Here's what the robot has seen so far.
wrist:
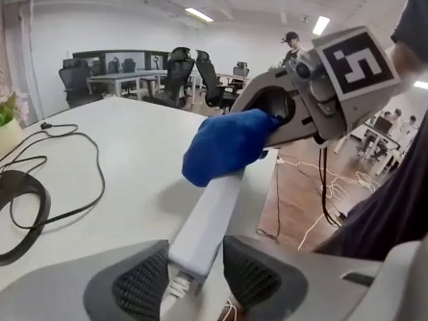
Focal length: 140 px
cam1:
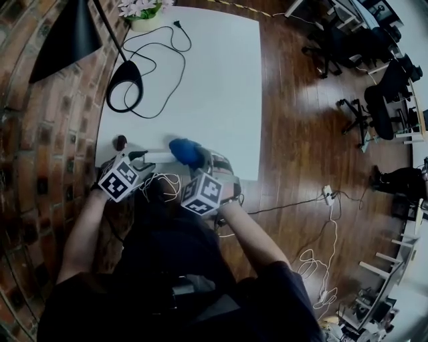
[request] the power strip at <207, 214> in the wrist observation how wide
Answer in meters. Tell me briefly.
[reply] Close to 0.030 metres.
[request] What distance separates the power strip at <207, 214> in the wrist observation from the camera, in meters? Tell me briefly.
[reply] 0.111 metres from the camera.
